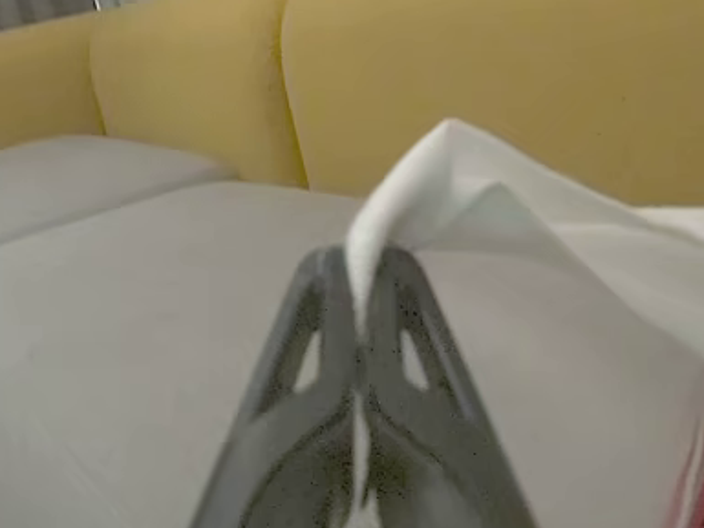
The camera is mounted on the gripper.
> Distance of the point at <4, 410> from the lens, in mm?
That's 814 millimeters.
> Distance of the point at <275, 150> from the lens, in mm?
That's 1605 millimeters.
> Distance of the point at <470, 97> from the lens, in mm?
That's 1083 millimeters.
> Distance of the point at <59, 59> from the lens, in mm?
That's 2441 millimeters.
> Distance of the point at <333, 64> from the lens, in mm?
That's 1348 millimeters.
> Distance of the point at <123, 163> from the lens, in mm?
That's 1850 millimeters.
